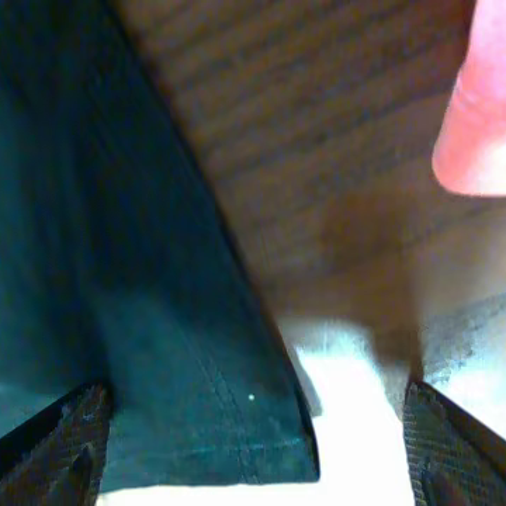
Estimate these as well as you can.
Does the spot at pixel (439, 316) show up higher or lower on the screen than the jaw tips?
Higher.
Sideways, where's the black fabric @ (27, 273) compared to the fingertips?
Left: 45 millimetres.
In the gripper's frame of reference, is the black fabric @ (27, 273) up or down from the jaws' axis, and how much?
Up: 29 millimetres.
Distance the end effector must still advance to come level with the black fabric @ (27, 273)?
Roughly 8 millimetres.
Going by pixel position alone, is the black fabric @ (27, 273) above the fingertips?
Yes.
